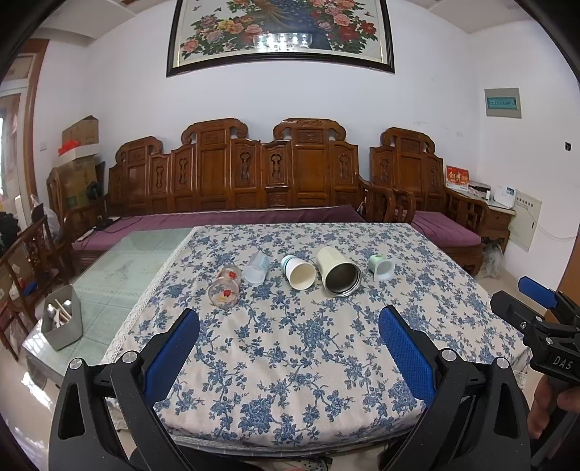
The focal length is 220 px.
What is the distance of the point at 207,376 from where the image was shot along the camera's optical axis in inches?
12.28

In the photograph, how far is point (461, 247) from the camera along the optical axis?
3.450 feet

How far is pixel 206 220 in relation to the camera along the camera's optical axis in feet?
4.381

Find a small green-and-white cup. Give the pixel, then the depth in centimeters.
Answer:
(382, 269), 55.9 centimeters

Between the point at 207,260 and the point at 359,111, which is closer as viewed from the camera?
the point at 207,260

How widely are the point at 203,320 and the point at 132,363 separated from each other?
412mm

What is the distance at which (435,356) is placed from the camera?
6.7cm

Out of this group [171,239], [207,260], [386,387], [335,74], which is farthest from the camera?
[335,74]

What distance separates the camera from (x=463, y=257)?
1083 mm

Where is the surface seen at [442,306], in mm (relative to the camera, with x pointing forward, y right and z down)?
(451, 386, 151)

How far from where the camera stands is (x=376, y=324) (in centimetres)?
42.4

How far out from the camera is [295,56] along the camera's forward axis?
1.206 m

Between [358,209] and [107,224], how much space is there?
1.890m

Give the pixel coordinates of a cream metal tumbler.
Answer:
(339, 272)

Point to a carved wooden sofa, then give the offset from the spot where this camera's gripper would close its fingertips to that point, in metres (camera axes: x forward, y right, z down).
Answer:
(236, 182), offset (1.383, -0.381, -0.492)

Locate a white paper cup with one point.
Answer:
(298,272)

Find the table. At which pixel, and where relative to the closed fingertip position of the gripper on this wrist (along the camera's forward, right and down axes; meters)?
[123, 275], offset (0.443, -0.540, 0.060)

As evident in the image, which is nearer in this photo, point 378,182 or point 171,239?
point 171,239

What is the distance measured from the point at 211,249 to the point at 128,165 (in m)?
1.478

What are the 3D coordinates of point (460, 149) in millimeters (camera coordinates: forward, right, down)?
(1444, 1556, -879)

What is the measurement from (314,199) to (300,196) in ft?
0.326

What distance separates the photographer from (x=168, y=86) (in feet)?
4.093

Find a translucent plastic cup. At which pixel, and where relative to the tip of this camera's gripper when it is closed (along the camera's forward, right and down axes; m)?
[256, 269], offset (0.412, -0.081, 0.021)
